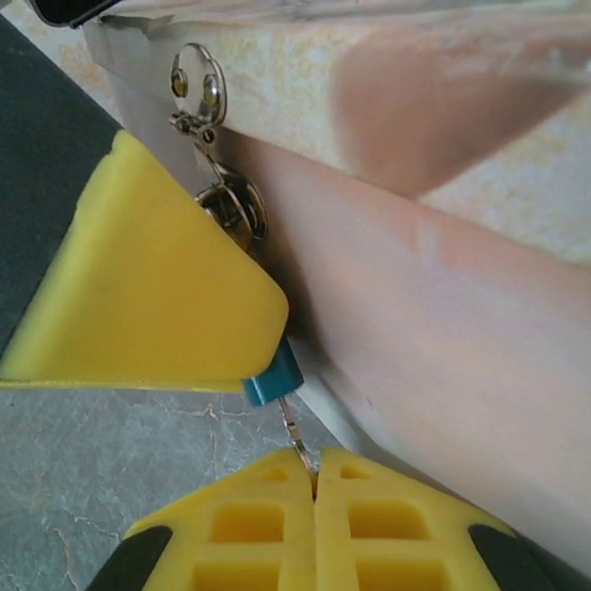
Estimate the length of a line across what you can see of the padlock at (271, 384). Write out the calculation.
True size ≈ 1.1 cm
Endpoints: (254, 404), (294, 359)
Apparent size = √((294 - 254)² + (404 - 359)²) = 60 px
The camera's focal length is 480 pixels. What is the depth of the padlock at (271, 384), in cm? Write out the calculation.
Depth = focal length × true size / apparent size = 480 × 1.1 / 60 = 8.8 cm
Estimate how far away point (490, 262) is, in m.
0.049
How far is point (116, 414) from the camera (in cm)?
34.0
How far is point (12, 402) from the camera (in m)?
0.454
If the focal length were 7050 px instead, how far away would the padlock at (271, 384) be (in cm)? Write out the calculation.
Depth = focal length × true size / apparent size = 7050 × 1.1 / 60 = 129.3 cm
